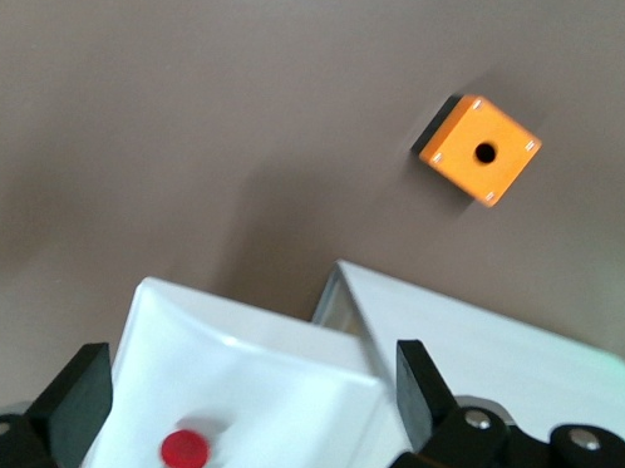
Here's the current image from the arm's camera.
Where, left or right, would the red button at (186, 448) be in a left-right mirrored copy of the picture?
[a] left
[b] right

[b] right

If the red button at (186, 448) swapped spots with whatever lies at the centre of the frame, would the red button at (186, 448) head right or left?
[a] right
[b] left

[a] right

